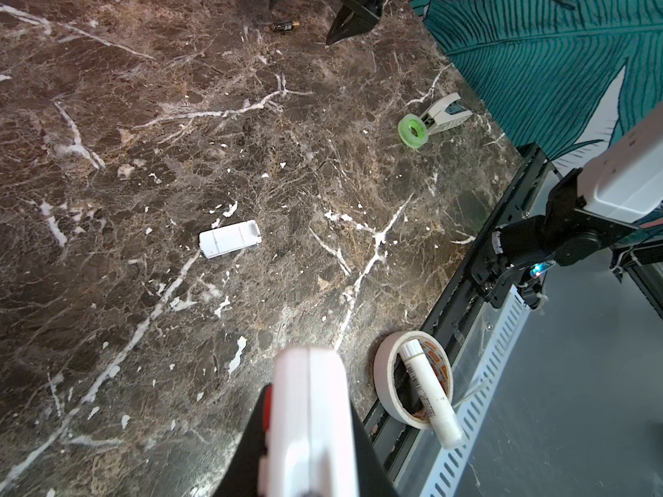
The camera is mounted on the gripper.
The spot at column 112, row 438 or the spot at column 238, row 17: which one is farther away from the camera?
=> the spot at column 238, row 17
Let me check the distance from the spot at column 10, row 245 to the spot at column 40, row 143. Round it. Spell it out.
=> nine centimetres
For the spot at column 412, row 114 and the spot at column 59, row 405, how much farther from the camera is the first? Round it. Spell it out.
=> twenty-six centimetres
What is the depth value of the spot at column 10, row 245? Round it. Spell it out.
=> nineteen centimetres
Along the viewing direction, how far away is the spot at column 40, row 143? Round it. Spell it out.
=> twenty-two centimetres
Does the gap between the lens and the spot at column 116, row 45 exceed 20 centimetres? (yes/no)
=> yes
